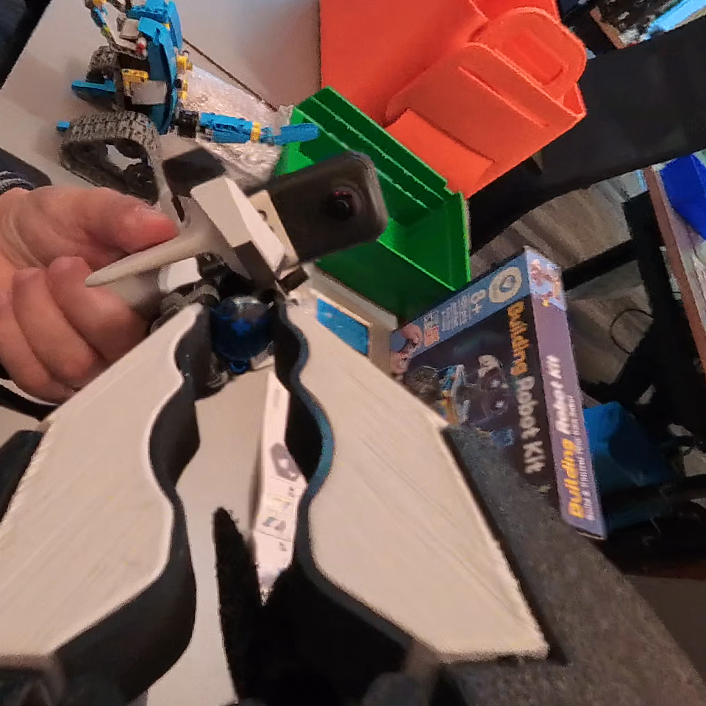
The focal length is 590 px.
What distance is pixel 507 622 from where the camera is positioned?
2.73 inches

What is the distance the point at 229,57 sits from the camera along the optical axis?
83.5 centimetres

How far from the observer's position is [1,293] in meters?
0.22

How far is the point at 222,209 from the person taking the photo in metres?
0.17

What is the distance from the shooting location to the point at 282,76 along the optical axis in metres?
0.91

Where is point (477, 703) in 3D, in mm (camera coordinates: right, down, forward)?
(11, 35, 61)

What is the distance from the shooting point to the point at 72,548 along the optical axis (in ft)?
0.23

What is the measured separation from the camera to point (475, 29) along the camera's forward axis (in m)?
0.78

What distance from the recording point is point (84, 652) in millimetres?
59

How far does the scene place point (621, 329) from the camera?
341.9 centimetres
